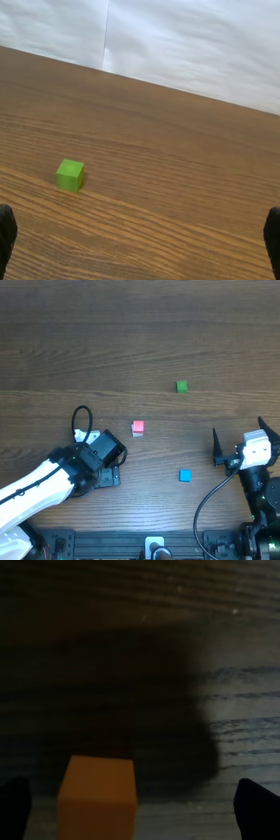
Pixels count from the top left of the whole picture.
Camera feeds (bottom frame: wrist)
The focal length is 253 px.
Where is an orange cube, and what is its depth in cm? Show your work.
Pixel: (96, 797)
Edges: (57, 797), (136, 797)
Size in the image = 136 - 57 = 79 px
Real size ≈ 2.4 cm
Depth = focal length × real size / size in the image = 253 × 2.4 / 79 = 7.7 cm
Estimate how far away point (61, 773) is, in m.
0.10
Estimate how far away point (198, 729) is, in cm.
10.2
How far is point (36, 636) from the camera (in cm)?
8.9
